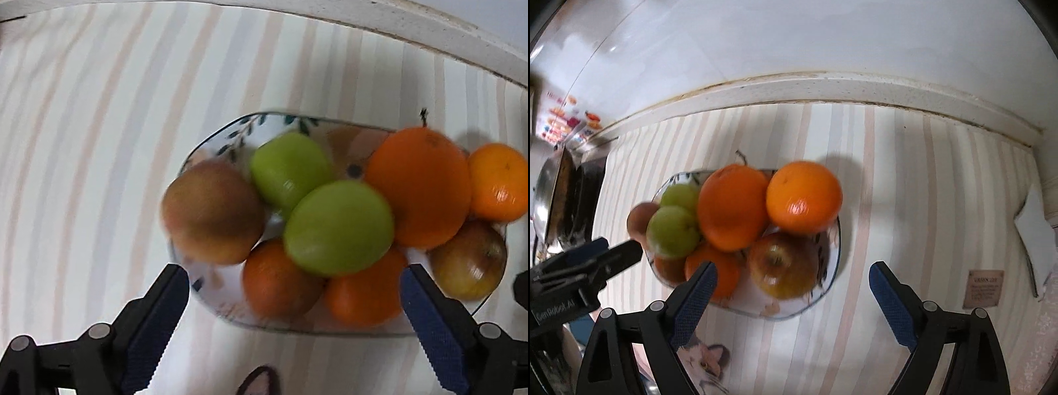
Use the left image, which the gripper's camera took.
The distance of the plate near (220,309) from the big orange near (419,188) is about 153 millimetres.
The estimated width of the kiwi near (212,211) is 59 millimetres.
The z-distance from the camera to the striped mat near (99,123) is 243 millimetres.
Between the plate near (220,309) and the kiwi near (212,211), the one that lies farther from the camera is the plate.
